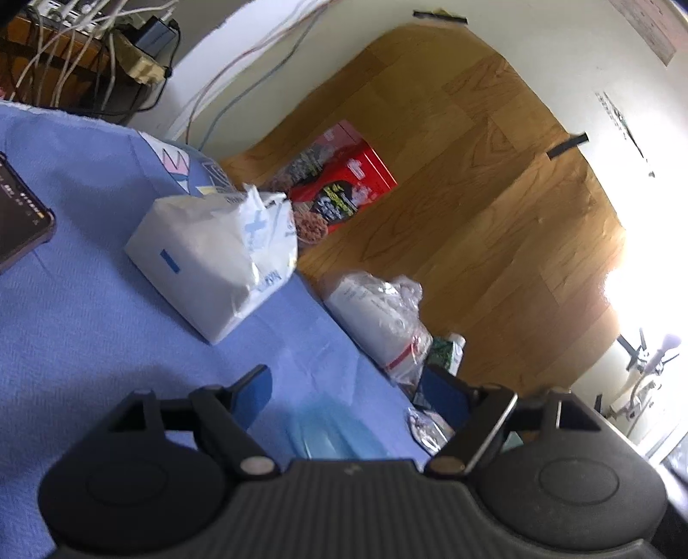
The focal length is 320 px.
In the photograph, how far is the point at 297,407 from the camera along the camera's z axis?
7.80 inches

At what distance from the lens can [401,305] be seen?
444mm

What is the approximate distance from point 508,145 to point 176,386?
559 mm

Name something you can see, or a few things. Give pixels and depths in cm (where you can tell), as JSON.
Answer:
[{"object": "phone", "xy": [22, 224]}, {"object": "white tissue pack", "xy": [215, 254], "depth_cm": 15.6}]

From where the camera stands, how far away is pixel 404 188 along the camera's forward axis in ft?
1.584

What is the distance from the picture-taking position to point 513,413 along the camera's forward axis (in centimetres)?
8.2

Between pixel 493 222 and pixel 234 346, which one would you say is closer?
pixel 234 346

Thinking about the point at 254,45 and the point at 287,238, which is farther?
the point at 254,45

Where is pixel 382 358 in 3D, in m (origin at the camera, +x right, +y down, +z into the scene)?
(0.042, 0.084, 0.415)

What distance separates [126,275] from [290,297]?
20.1 centimetres

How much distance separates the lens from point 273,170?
0.485 m

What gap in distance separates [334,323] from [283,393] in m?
0.198

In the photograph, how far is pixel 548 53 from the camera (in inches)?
16.14

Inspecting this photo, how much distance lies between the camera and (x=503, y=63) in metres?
0.420

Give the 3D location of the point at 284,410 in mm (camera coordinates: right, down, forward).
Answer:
(-41, 71, 184)

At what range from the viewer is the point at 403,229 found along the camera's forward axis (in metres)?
0.495

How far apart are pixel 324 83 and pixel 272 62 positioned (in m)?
0.113

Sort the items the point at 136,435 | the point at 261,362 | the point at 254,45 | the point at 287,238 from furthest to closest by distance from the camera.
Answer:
the point at 254,45, the point at 287,238, the point at 261,362, the point at 136,435
